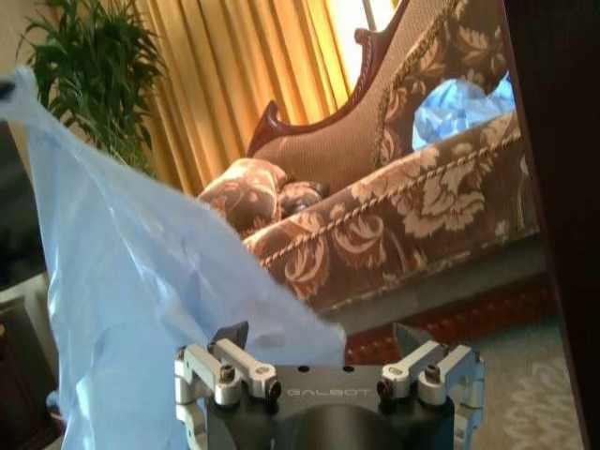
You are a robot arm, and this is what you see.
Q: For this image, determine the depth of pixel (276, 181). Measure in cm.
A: roughly 151.0 cm
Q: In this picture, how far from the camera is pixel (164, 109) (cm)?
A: roughly 254.3 cm
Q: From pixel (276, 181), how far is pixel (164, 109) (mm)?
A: roughly 1571 mm
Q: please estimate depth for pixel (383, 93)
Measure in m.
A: roughly 1.359 m
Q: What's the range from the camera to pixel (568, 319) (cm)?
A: roughly 43.0 cm
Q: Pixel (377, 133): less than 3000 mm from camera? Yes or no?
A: yes
